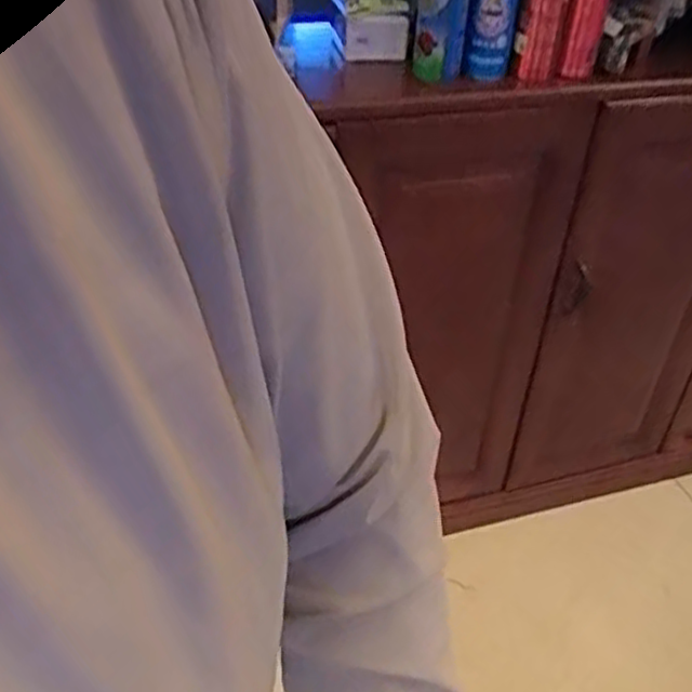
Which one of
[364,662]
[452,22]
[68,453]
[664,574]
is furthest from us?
[664,574]

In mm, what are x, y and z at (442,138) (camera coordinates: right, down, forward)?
(135, -279, 1108)

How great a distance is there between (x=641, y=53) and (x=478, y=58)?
252 mm

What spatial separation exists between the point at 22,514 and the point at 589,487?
181.9 centimetres

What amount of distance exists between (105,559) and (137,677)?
31 mm

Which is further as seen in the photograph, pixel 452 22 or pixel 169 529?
pixel 452 22

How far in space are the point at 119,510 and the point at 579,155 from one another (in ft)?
3.577

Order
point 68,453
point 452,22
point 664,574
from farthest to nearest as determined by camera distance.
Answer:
point 664,574, point 452,22, point 68,453

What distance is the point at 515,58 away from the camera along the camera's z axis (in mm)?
1091

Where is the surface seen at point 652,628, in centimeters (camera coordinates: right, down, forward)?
(64.5, 59.6, 154.8)

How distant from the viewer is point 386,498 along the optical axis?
298 millimetres

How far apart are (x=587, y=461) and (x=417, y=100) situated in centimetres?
105.9

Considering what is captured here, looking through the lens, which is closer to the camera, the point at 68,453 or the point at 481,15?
the point at 68,453

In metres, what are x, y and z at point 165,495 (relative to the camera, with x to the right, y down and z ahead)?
(-0.043, 0.037, 0.183)

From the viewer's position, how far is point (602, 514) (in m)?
1.735

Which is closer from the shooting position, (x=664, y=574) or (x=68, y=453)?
(x=68, y=453)

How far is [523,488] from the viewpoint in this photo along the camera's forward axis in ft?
6.121

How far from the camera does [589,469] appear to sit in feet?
5.960

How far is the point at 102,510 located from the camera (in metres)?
0.173

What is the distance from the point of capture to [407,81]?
43.49 inches

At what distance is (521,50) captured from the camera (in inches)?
42.74

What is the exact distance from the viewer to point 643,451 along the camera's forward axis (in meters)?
1.715

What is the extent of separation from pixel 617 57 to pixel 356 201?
973 mm
